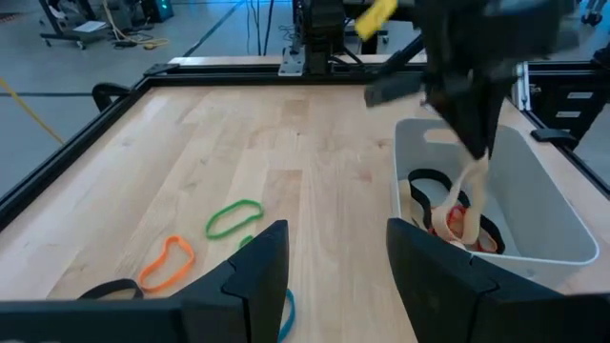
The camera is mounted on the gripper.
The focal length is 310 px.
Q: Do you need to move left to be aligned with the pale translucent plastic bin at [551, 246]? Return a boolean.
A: false
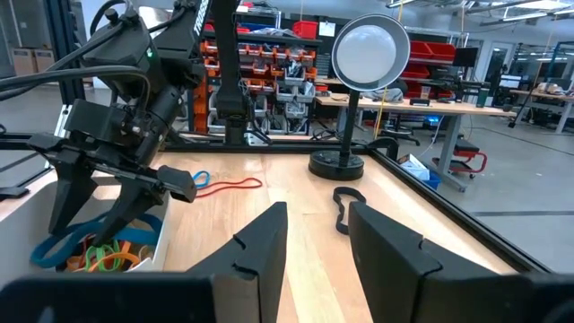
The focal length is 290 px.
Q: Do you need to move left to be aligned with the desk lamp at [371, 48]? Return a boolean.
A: false
